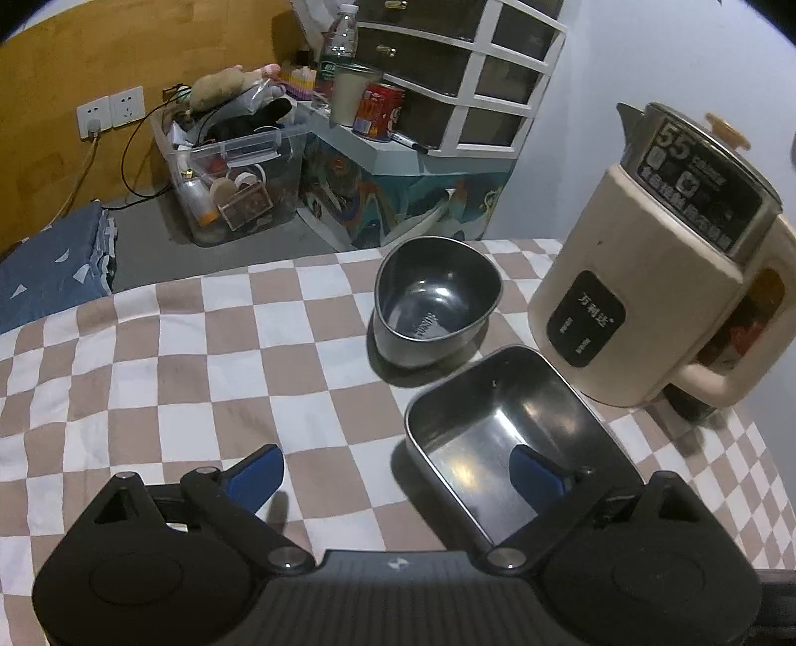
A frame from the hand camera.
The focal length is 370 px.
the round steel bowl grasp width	7.6 centimetres
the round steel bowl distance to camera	28.1 centimetres
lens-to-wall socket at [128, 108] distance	51.1 centimetres
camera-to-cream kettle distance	17.5 centimetres
